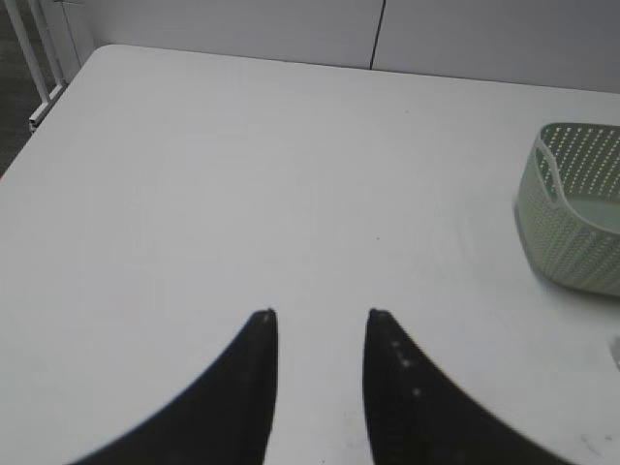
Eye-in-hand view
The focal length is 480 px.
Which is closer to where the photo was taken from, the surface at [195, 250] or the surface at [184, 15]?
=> The surface at [195, 250].
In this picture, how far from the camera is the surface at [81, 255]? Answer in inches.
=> Around 16.3 inches.
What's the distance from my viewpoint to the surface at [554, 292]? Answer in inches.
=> Around 15.9 inches.
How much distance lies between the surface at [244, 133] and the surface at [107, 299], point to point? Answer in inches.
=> Around 9.5 inches.
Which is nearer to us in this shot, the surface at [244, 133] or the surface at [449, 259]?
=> The surface at [449, 259].
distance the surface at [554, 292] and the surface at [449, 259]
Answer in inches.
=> Around 3.5 inches.
